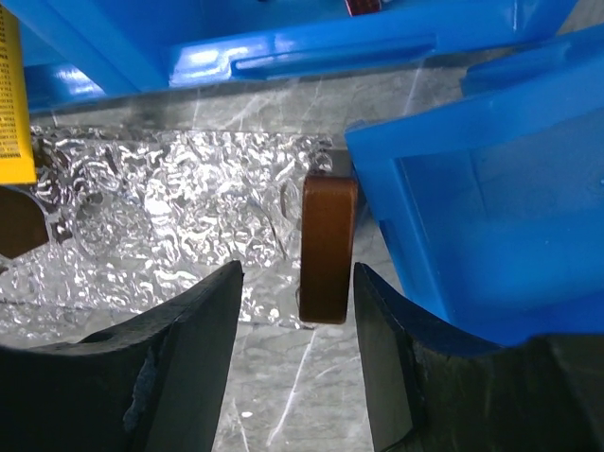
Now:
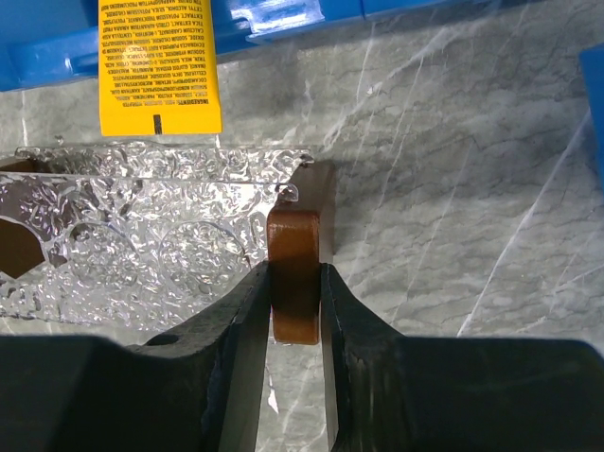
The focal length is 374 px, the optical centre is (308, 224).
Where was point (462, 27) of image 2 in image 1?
[271, 96]
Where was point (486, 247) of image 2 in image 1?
hidden
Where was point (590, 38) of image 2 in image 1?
[372, 111]
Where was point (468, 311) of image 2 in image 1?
[307, 341]
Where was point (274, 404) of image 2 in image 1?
hidden
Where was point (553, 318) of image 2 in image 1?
hidden
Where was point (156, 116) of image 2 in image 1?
out of view
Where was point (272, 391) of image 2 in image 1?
hidden
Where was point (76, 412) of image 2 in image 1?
on the gripper
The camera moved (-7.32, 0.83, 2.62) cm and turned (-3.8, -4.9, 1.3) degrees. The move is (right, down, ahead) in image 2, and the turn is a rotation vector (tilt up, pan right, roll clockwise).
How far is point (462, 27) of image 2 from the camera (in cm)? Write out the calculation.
Same point in image 1: (271, 96)
Lens distortion: small
With the camera's turn undone = (271, 96) rotated by (3.8, 4.9, -1.3) degrees = (299, 69)
Parallax in x = 299 − 462 = -163 px
Pixels from centre = 299 − 308 = -9 px
Depth = (focal length × move right − pixels from centre × move ahead) ÷ parallax = (374 × (-7.32) − (-9) × 2.62) ÷ (-163) = (-2737.68 − (-23.58)) ÷ (-163) = -2714.1 ÷ (-163) = 16.7 cm
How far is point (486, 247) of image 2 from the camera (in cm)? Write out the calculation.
Same point in image 1: hidden, so can't triangulate
Depth by eye ≈ 20.4 cm
